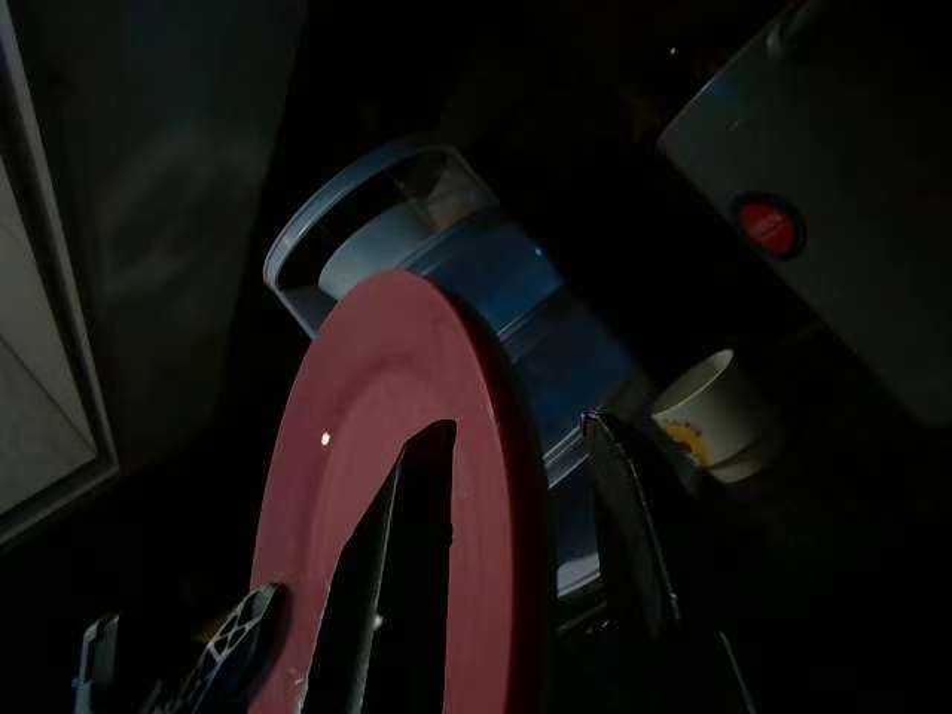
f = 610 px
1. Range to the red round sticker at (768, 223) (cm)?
Roughly 33.9 centimetres
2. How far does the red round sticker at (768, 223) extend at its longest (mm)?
Roughly 37 millimetres
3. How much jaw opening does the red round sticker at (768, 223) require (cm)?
Roughly 2.3 centimetres
